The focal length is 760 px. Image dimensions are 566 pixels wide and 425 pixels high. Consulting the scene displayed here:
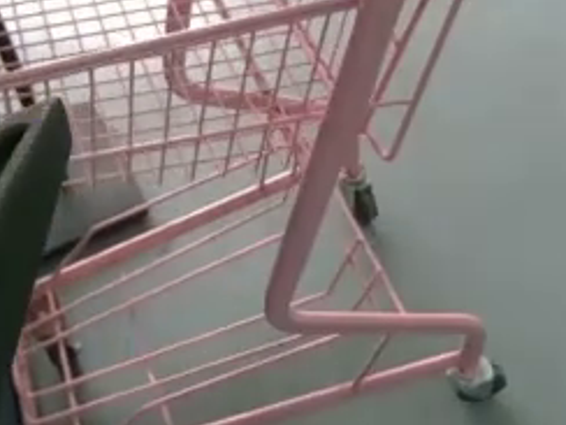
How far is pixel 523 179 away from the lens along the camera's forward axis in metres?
1.41

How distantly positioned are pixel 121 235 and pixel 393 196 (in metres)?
0.48

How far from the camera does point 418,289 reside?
1.27 metres

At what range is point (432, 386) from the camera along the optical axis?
1168 mm

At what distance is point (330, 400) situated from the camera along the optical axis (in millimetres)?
996

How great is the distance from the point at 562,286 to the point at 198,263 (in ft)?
1.99

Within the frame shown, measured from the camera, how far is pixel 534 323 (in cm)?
123.2

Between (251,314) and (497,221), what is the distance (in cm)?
47.1

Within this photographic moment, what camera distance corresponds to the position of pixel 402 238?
132.9cm

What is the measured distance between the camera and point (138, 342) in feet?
3.86

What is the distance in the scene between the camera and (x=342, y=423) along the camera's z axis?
113.3cm

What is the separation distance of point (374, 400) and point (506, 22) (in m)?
0.94

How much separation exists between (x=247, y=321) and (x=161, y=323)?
0.13 meters

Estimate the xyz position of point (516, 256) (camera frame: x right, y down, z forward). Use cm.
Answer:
(39.7, 7.5, 130.8)

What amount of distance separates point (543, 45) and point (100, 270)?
3.442 ft

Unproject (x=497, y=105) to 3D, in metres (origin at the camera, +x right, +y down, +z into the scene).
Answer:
(0.429, -0.214, 1.513)

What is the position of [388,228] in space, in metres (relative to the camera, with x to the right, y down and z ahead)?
(0.183, 0.028, 1.342)

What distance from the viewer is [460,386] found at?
1.12 metres
